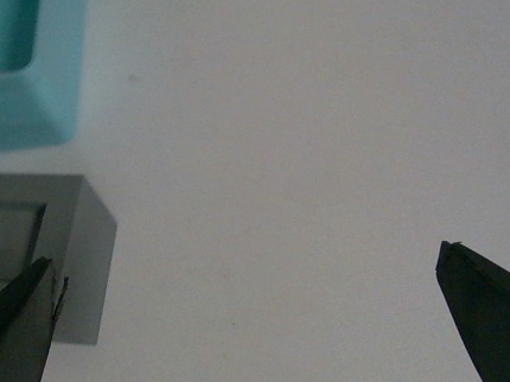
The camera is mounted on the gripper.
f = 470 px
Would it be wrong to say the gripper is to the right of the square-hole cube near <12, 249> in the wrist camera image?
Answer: no
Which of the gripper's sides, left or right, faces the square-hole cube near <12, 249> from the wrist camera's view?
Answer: left
